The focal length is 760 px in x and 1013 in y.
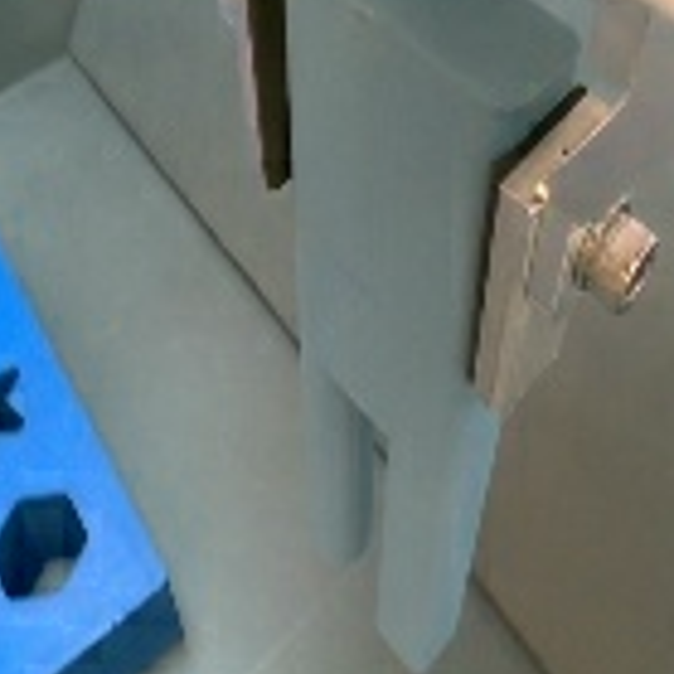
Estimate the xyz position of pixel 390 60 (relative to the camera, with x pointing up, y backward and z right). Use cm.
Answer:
(3.1, -11.4, 0.8)

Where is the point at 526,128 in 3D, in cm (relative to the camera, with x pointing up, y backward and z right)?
(2.2, -10.6, 2.6)

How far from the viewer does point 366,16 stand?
0.114 metres

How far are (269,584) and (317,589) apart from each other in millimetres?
25

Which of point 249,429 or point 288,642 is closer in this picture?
point 288,642

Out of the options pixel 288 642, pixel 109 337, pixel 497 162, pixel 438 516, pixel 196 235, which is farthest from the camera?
pixel 196 235

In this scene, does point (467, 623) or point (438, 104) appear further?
point (467, 623)

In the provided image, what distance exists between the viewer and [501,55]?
0.107m

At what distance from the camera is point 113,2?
564 mm

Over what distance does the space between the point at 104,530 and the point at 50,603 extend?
0.108ft

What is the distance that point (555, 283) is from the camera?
0.364ft

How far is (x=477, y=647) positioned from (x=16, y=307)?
27.8 cm

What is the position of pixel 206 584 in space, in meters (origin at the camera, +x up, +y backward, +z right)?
(-0.097, -0.392, -0.068)

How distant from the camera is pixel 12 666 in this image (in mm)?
319

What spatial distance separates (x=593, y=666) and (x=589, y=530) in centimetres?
4.9

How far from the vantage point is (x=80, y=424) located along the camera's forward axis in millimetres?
377

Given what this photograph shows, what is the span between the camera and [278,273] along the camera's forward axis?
18.53 inches

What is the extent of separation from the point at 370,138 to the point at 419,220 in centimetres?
1.3

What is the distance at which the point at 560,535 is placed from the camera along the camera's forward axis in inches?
14.32

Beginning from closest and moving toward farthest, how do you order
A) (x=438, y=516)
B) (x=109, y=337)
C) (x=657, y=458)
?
(x=438, y=516)
(x=657, y=458)
(x=109, y=337)

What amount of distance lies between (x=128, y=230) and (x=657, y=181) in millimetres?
329

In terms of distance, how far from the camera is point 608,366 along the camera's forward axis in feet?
1.161

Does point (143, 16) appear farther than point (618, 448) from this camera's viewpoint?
Yes
